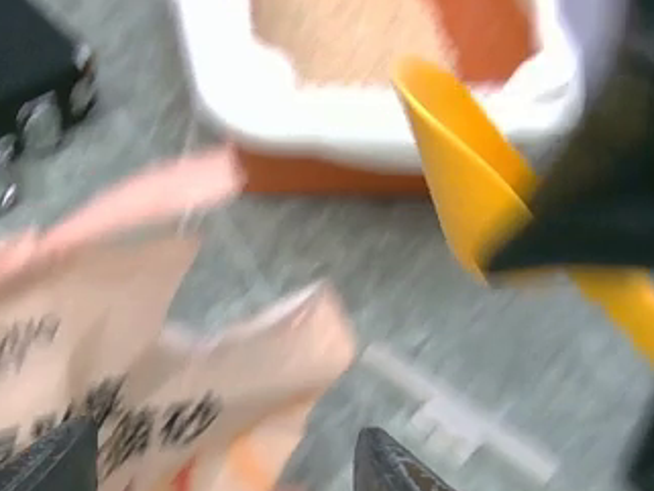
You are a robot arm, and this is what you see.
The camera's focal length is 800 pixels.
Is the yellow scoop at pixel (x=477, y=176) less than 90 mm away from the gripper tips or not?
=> no
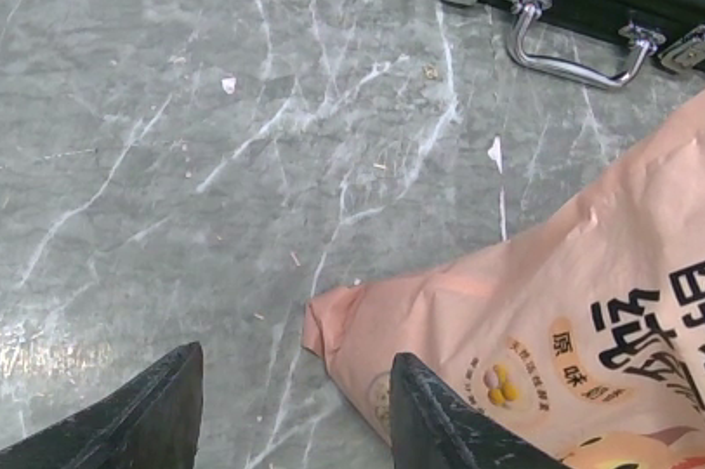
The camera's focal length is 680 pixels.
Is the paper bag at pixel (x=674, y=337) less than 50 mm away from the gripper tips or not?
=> no
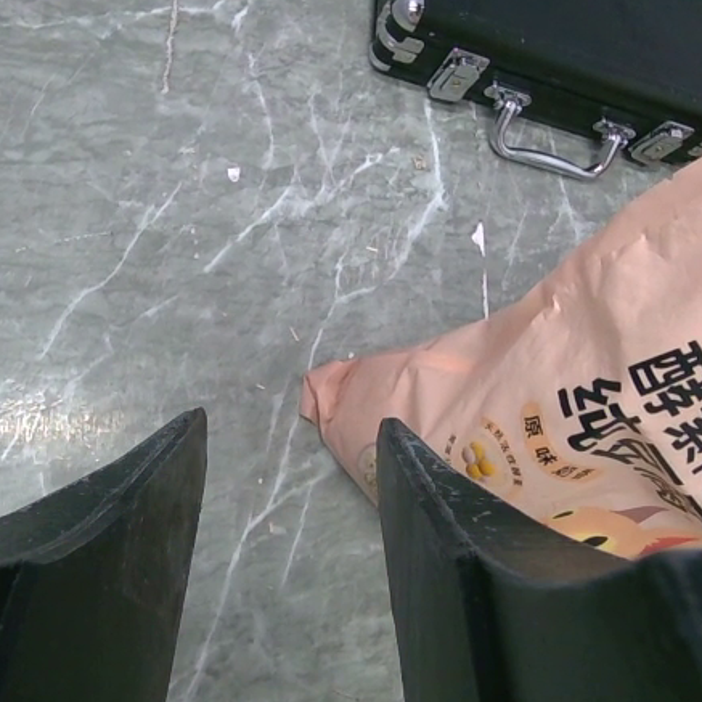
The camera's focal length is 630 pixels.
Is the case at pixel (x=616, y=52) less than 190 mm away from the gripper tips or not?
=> no
